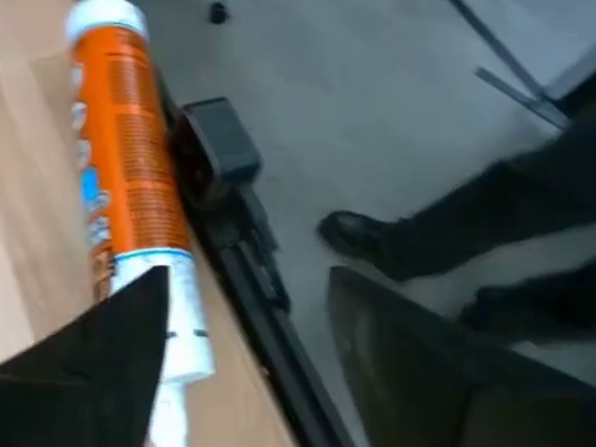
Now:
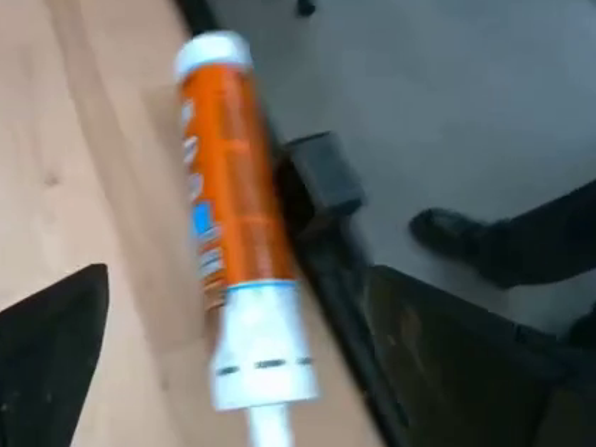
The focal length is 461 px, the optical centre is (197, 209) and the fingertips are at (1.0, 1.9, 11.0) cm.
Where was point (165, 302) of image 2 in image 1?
[53, 286]
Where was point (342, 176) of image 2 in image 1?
[240, 140]
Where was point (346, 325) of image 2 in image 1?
[247, 299]
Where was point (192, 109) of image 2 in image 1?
[82, 74]
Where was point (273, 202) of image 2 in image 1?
[169, 170]
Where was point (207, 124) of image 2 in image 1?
[98, 87]
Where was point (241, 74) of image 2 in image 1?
[137, 39]
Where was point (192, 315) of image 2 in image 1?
[81, 296]
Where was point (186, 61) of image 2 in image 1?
[77, 24]
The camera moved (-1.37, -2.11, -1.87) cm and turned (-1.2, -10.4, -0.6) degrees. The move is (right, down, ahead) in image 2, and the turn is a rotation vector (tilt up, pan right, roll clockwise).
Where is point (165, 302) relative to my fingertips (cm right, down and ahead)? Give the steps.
Match in image 1: (53, 286)
Lens distortion: small
Corrected for the turn = (53, 286) rotated by (1.2, 10.4, 0.6) degrees = (140, 272)
Disparity in y = 272 - 302 = -30 px
Pixels from centre = 272 - 209 = 63 px
Depth = (focal length * move down - pixels from centre * move ahead) / disparity = (461 * (-2.11) - 63 * (-1.87)) / (-30) = (-972.71 - (-117.81)) / (-30) = -854.9 / (-30) = 28.5 cm
Right of the camera = (x - centre x) * depth / focal length = (165 - 197) * 28.5 / 461 = -2.0 cm
Down from the camera = (y - centre y) * depth / focal length = (302 - 209) * 28.5 / 461 = 5.7 cm
From the fingertips = (right, down, depth) - fingertips = (-2.0, 5.7, 28.5) - (1.0, 1.9, 11.0) = (-3.0, 3.8, 17.5) cm
Between the fingers? no
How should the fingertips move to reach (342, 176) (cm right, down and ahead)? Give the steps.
Match in image 1: (240, 140)
Lens distortion: small
Corrected for the turn = (240, 140) rotated by (1.2, 10.4, 0.6) degrees = (328, 128)
Disparity in y = 128 - 176 = -48 px
Pixels from centre = 128 - 209 = -81 px
Depth = (focal length * move down - pixels from centre * move ahead) / disparity = (461 * (-2.11) - (-81) * (-1.87)) / (-48) = (-972.71 - 151.47) / (-48) = -1124.18 / (-48) = 23.4 cm
Right of the camera = (x - centre x) * depth / focal length = (342 - 197) * 23.4 / 461 = 7.4 cm
Down from the camera = (y - centre y) * depth / focal length = (176 - 209) * 23.4 / 461 = -1.7 cm
From the fingertips = (right, down, depth) - fingertips = (7.4, -1.7, 23.4) - (1.0, 1.9, 11.0) = (6.4, -3.6, 12.4) cm
Between the fingers? no
